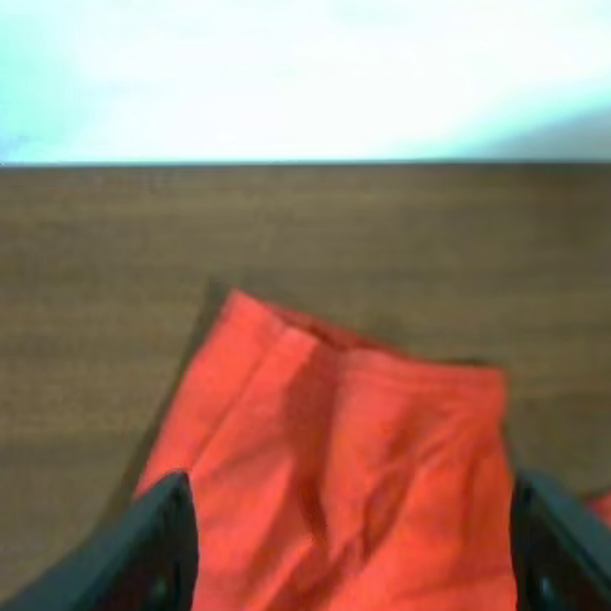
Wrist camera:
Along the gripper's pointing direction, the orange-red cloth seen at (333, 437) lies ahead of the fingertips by 0.170 meters.
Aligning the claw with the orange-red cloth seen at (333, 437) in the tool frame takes 0.012 meters to the left and 0.129 meters down.
